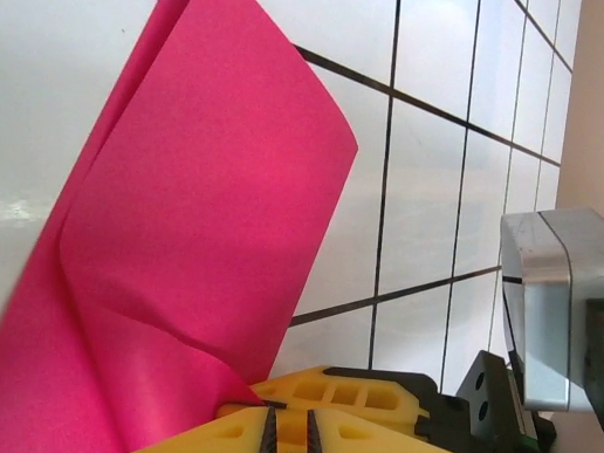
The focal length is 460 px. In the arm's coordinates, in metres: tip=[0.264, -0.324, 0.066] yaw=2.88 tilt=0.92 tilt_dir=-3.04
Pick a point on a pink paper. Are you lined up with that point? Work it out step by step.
Pink paper: at (156, 295)
Where the gripper would land if lowered straight down: (146, 366)
Error right in the image ≈ 0.008 m
Error up in the image ≈ 0.017 m
Image right, in the arm's axes = (cos(yaw), sin(yaw)) = (cos(2.88), sin(2.88)) = (-0.966, 0.259)
Image up, in the arm's axes = (-sin(yaw), cos(yaw)) = (-0.259, -0.966)
Move = error right · image right + error up · image up = 0.008 · (-0.966, 0.259) + 0.017 · (-0.259, -0.966) = (-0.012, -0.014) m
Target = tip + move = (0.264, -0.324) + (-0.012, -0.014) = (0.252, -0.338) m
Length of the move = √((-0.012)² + (-0.014)²) = 0.018 m
Lined up (within 0.02 m)? 0.018 < 0.02, so yes
